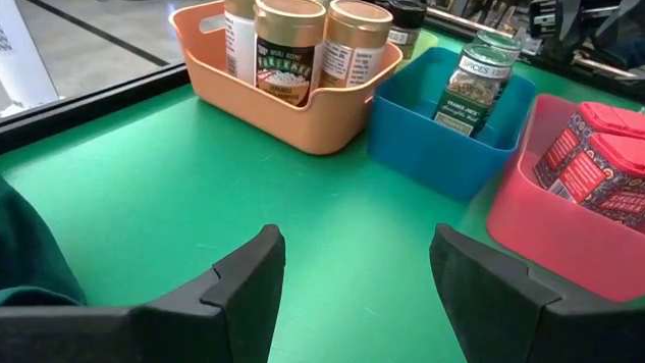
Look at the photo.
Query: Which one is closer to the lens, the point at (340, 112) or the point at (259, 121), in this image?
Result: The point at (340, 112).
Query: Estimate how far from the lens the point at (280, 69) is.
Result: 28.5 cm.
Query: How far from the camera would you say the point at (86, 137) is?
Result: 29.2 cm.
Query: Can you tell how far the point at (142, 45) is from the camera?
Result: 232.3 cm.
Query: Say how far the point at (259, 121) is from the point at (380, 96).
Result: 11.7 cm.
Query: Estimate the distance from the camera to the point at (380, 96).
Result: 31.0 cm.
